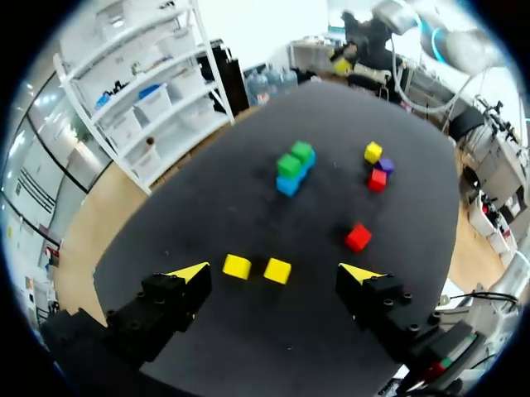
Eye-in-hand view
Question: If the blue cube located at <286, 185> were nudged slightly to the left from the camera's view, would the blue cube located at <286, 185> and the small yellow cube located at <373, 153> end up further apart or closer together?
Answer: Further apart.

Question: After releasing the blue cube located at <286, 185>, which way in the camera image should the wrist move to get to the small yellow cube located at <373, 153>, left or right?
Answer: Right.

